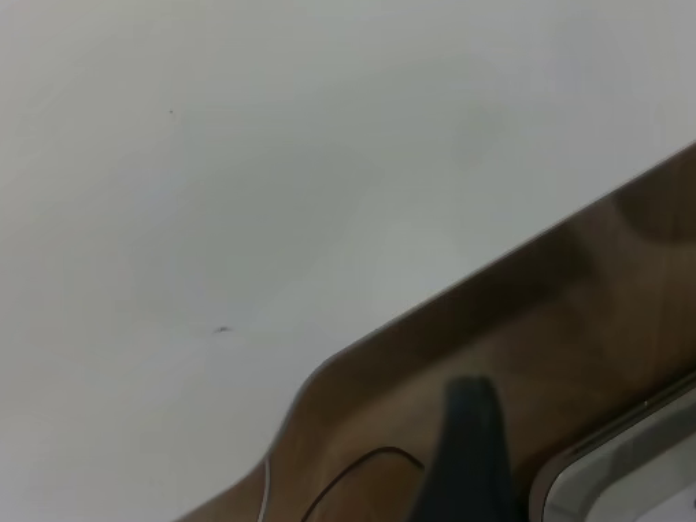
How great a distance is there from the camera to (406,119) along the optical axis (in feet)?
1.314

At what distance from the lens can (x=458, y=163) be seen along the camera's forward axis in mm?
389

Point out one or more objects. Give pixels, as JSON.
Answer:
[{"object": "thin cable", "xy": [337, 477]}]

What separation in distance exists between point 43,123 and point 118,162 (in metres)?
0.040

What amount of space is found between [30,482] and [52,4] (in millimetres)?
223

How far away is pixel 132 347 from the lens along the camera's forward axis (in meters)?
0.372

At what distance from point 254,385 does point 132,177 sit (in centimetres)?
11.4

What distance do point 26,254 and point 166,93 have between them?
9.8cm

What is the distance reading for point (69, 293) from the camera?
0.381 m

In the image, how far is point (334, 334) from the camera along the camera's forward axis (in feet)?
1.205

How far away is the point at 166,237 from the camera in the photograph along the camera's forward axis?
38.5 cm

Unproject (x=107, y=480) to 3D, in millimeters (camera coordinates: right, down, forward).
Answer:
(-101, 92, 363)

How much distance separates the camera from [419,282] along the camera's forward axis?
373 mm

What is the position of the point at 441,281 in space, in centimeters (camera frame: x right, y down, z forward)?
(4.2, 0.9, 37.1)

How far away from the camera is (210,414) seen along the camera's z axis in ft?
1.187
